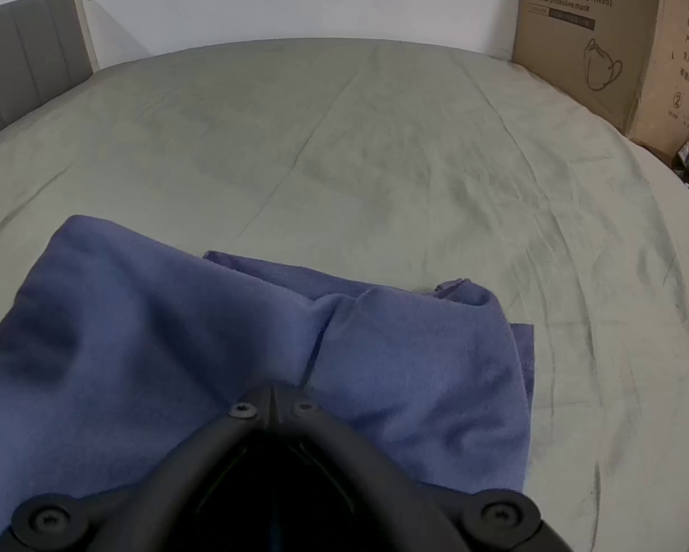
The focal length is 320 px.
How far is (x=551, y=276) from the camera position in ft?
0.603

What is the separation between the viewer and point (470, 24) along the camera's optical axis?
784 millimetres

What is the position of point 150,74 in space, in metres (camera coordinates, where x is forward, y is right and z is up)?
(0.528, -0.423, 0.462)

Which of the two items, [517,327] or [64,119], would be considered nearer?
[517,327]

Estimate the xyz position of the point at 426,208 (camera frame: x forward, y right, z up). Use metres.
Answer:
(0.218, 0.059, 0.046)

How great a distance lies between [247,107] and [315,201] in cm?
21.5

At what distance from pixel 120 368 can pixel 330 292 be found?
10.3 cm

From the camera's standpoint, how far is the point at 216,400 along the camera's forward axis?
117 mm

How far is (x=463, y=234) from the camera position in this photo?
202 millimetres

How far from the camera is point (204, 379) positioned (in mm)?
120

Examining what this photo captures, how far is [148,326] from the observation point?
123mm

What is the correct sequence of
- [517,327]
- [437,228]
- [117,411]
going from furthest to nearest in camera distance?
1. [437,228]
2. [517,327]
3. [117,411]

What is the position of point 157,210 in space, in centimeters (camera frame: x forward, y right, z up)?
(19.8, -13.3, 4.7)

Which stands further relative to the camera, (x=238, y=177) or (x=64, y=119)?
(x=64, y=119)

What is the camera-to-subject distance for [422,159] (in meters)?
0.264

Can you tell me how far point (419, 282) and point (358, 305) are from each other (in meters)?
0.054

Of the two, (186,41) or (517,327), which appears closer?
(517,327)

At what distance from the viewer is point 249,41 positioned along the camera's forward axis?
30.22 inches

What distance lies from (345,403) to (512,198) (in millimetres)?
214

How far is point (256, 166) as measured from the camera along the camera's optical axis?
9.50 inches

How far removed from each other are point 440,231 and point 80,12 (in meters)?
1.319

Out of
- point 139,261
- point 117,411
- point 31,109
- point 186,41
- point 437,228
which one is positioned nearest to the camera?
point 117,411

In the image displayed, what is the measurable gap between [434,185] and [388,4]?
0.906 m
